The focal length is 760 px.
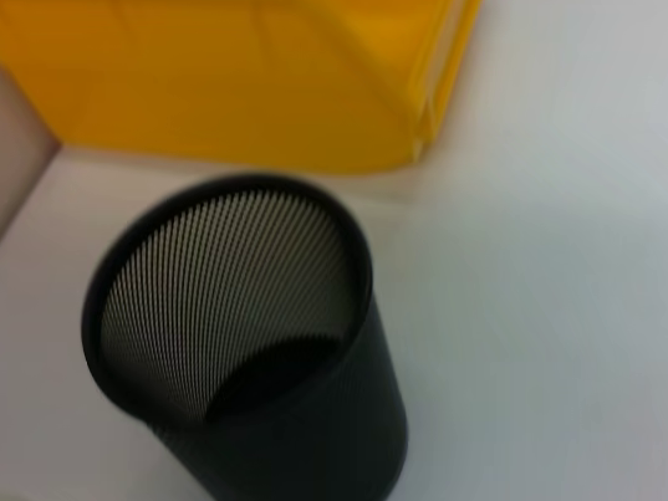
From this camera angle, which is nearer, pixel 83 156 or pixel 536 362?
pixel 536 362

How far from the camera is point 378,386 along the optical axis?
228mm

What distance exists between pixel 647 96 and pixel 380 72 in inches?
5.72

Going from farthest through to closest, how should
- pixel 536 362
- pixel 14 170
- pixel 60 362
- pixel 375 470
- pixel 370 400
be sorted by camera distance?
pixel 14 170, pixel 60 362, pixel 536 362, pixel 375 470, pixel 370 400

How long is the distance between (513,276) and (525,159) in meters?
0.064

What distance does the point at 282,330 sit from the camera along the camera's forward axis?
29.6cm

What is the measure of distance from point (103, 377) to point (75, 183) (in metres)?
0.223

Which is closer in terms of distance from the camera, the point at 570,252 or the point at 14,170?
the point at 570,252

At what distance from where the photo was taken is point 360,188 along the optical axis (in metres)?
0.359

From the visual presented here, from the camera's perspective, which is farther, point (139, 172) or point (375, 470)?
point (139, 172)

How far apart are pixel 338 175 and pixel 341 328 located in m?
0.098

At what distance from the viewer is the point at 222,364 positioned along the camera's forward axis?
293 millimetres

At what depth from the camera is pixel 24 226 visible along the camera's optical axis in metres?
0.385

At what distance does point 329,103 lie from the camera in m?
0.314

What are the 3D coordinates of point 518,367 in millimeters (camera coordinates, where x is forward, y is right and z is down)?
(291, 70, 45)

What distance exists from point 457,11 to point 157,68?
136 millimetres

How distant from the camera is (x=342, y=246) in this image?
0.226m

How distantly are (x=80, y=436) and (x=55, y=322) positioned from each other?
0.062 meters

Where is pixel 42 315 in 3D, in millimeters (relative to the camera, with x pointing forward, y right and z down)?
(350, -135, 30)

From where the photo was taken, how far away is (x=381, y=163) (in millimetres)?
340

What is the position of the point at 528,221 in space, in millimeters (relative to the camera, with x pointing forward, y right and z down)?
(330, 84, -12)

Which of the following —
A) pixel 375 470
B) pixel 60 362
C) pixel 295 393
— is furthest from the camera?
pixel 60 362

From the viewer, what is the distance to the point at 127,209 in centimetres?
37.9
